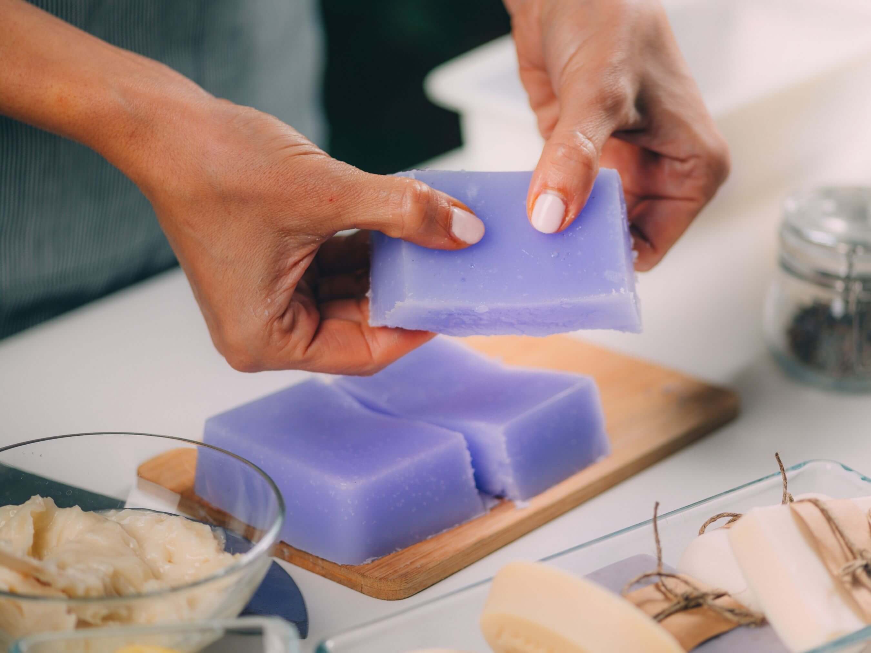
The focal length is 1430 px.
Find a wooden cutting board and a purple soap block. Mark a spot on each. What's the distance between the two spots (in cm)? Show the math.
Wooden cutting board: pixel (631, 432), depth ~ 54.8 cm
Purple soap block: pixel (347, 470), depth ~ 47.8 cm
Offset across the image ~ 10.5 cm
Depth offset = 54.8 - 47.8 = 7.0 cm
Straight-line distance = sqrt(offset across the image**2 + depth offset**2) = sqrt(10.5**2 + 7.0**2) = 12.6 cm
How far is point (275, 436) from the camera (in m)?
0.500
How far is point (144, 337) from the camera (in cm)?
64.2
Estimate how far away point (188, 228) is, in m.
0.471
